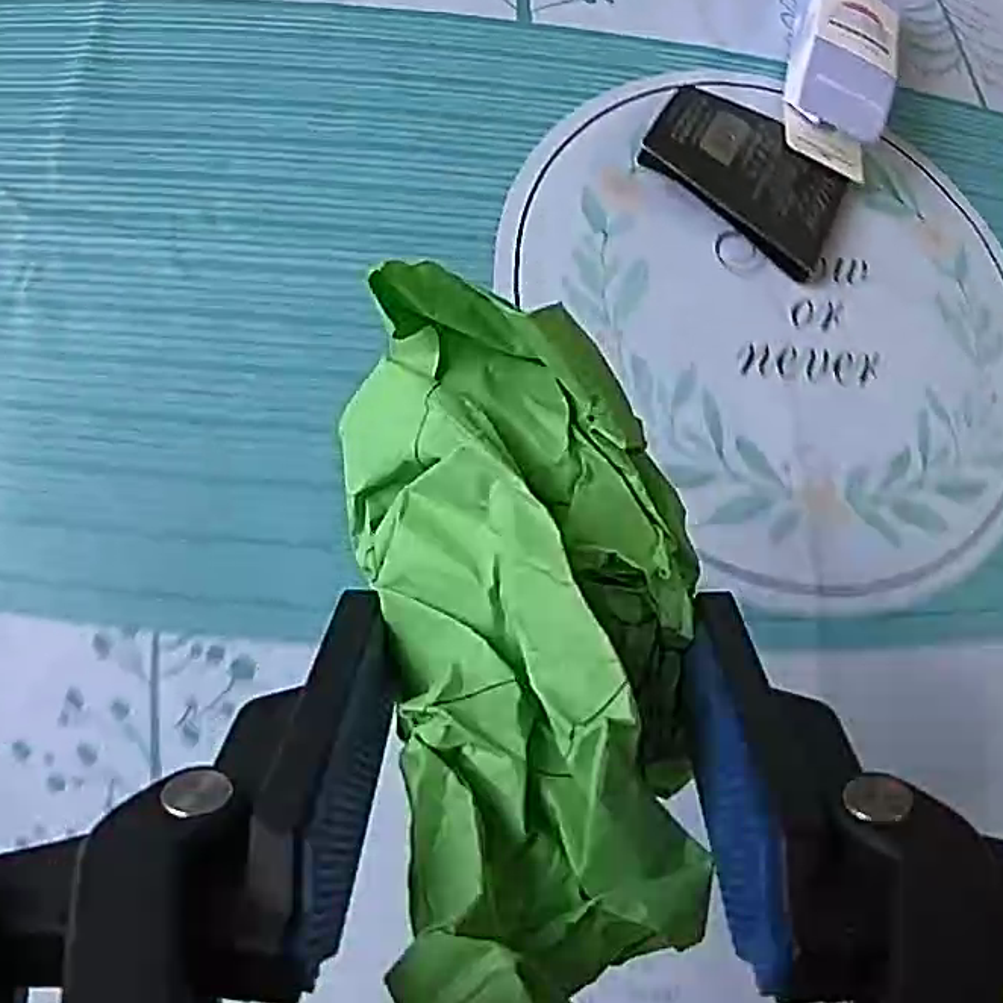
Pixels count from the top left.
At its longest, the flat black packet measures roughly 7 cm.
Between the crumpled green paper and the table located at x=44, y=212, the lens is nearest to the crumpled green paper.
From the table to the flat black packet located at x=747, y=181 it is 23 cm.
